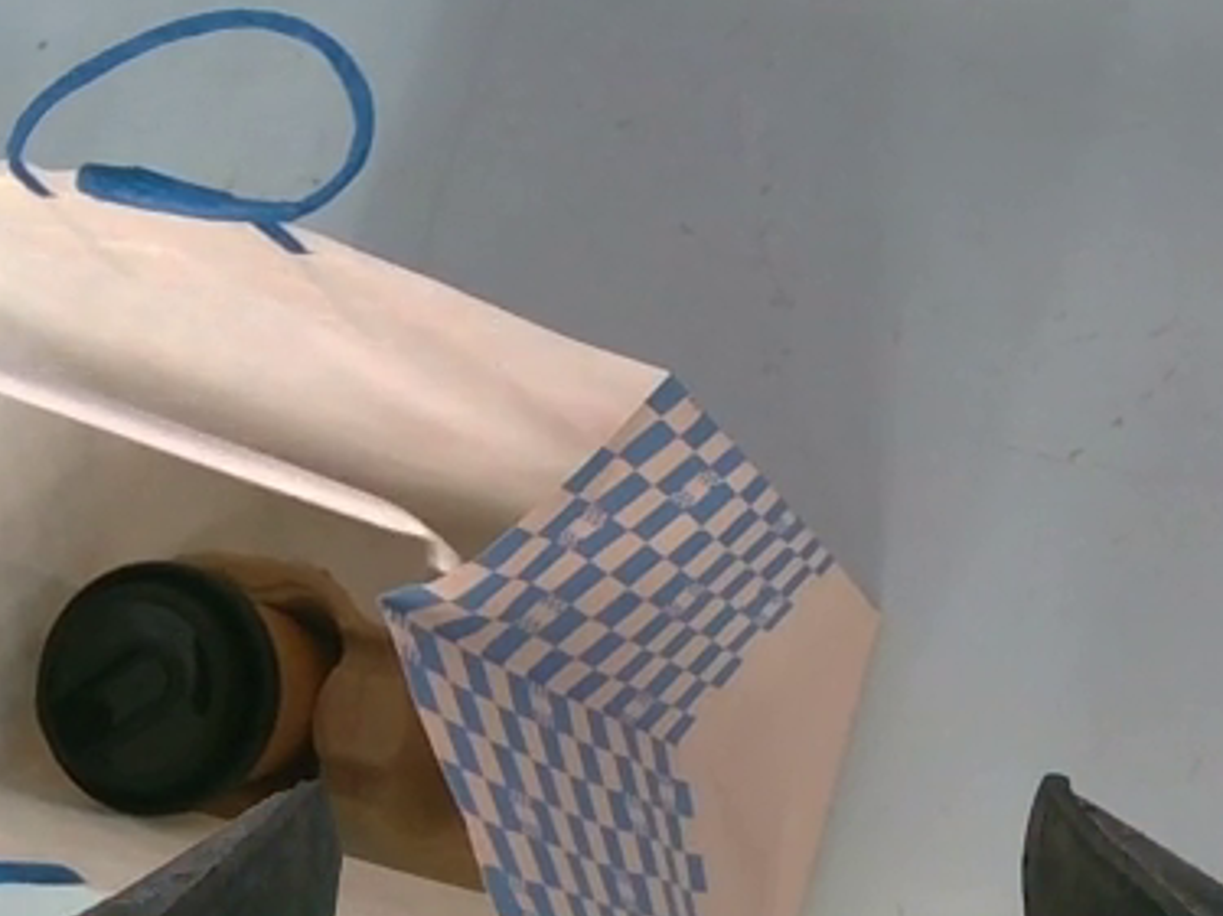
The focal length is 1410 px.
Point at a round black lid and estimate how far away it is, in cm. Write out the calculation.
Pixel: (154, 676)
Endpoints: (158, 565), (158, 813)
Size in pixels = 813 - 565 = 248 px
Real size ~ 8.5 cm
Depth = focal length * real size / size in pixels = 1410 * 8.5 / 248 = 48.3 cm
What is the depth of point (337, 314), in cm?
35.1
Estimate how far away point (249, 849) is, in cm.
12.3
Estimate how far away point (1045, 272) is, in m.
0.56
